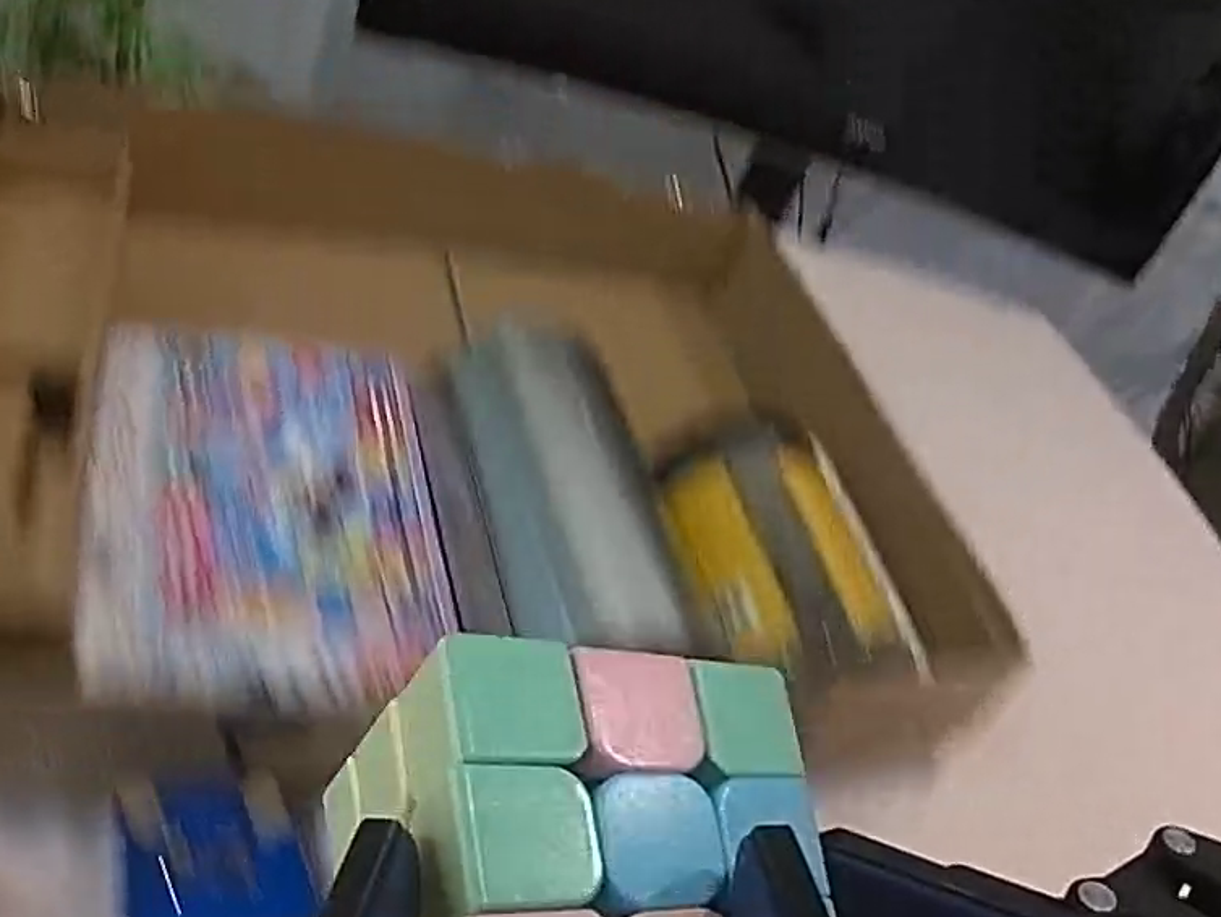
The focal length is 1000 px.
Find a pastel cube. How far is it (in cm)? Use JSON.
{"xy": [651, 818], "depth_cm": 12.4}
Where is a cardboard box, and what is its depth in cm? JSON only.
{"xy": [85, 219], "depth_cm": 38.6}
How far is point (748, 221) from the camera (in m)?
0.59
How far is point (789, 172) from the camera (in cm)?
114.4
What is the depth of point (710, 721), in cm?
13.4
